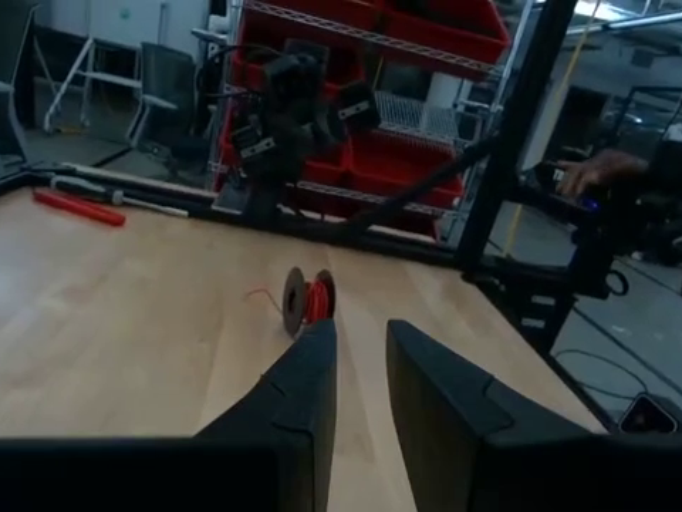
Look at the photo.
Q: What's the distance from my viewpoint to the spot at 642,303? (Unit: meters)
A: 3.615 m or so.
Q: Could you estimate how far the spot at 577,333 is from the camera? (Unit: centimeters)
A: Around 283.5 cm.
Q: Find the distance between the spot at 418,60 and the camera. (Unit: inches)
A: The camera is 76.5 in from the spot at 418,60.
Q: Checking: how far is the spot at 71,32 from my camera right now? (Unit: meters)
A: Maybe 4.154 m.
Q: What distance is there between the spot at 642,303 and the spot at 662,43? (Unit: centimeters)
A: The distance is about 271.6 cm.
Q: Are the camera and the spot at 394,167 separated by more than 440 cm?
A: No
